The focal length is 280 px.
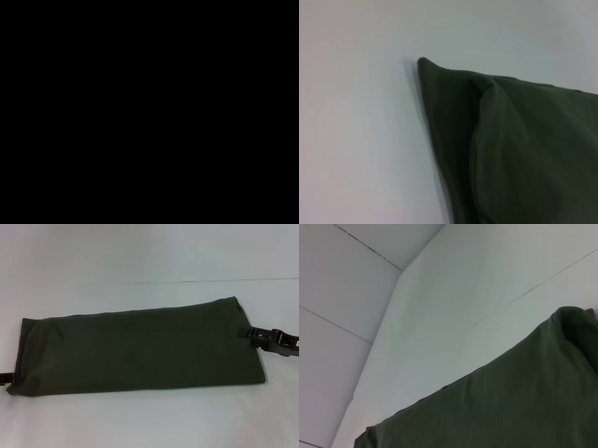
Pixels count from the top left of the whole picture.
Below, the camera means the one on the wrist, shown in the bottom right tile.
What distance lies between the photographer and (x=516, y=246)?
49.8 cm

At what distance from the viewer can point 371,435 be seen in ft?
1.903

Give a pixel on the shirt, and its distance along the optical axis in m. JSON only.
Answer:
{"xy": [508, 405], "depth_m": 0.321}

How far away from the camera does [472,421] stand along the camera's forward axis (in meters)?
0.359

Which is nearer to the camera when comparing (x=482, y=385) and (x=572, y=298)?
(x=572, y=298)

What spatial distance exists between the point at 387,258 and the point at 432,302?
1.770 ft

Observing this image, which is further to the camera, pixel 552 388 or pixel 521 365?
pixel 521 365

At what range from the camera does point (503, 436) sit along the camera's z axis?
0.306 metres

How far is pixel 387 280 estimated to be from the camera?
1.141m

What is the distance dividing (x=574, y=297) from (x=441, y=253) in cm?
58.9

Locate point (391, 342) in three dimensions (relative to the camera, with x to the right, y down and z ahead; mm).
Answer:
(-179, 15, 841)

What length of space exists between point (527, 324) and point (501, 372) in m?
0.071

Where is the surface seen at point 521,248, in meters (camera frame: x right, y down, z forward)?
(0.118, -0.148, 0.476)

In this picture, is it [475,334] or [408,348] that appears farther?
[408,348]

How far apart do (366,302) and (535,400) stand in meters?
0.885

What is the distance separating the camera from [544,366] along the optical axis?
1.001 ft

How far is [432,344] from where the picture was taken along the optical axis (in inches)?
23.00

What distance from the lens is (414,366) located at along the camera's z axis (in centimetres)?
60.4
